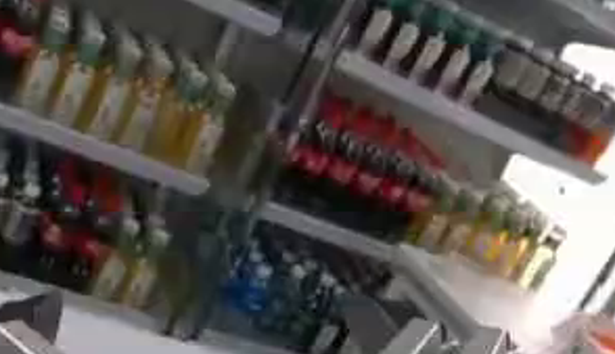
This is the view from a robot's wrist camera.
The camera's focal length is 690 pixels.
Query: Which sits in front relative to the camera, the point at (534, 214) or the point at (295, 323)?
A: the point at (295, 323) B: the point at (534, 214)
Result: A: the point at (295, 323)
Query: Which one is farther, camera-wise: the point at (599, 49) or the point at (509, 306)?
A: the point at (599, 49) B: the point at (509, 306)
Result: A: the point at (599, 49)
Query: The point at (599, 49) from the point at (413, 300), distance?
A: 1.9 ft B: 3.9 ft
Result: B: 3.9 ft
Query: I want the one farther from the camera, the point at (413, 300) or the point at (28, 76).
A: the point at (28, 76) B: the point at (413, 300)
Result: B: the point at (413, 300)
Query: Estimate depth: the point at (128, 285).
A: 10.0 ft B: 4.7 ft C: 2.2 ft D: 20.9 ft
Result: B: 4.7 ft
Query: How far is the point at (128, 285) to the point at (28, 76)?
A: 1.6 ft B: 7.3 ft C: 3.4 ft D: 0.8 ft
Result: A: 1.6 ft
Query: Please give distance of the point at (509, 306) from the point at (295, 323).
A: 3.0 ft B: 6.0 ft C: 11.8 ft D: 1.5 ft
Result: D: 1.5 ft
